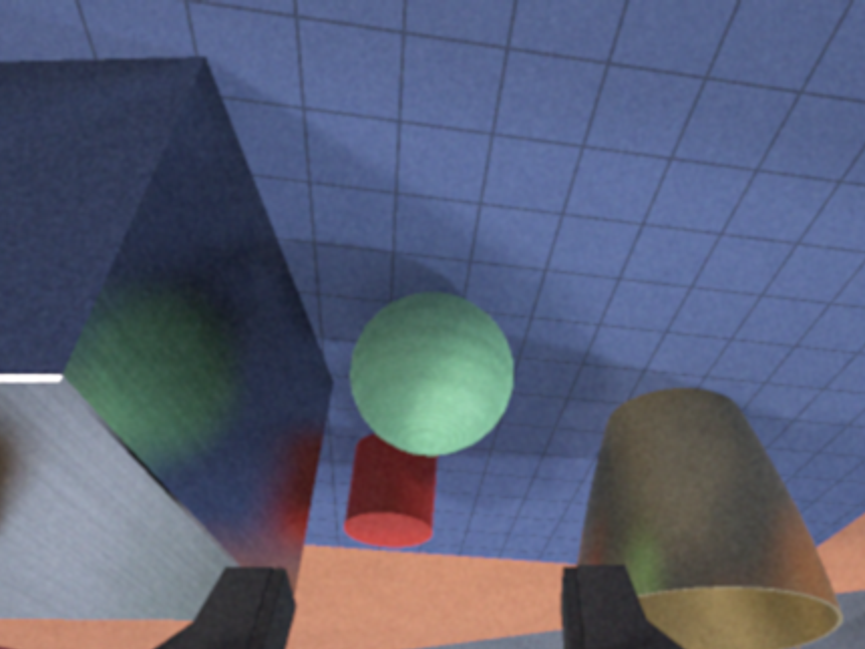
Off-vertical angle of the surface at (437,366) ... 29 deg
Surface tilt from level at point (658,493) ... 78 deg
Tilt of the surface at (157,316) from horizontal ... 90 deg
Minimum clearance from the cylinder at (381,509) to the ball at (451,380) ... 4.6 cm
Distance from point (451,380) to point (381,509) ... 8.3 cm
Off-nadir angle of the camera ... 52 deg
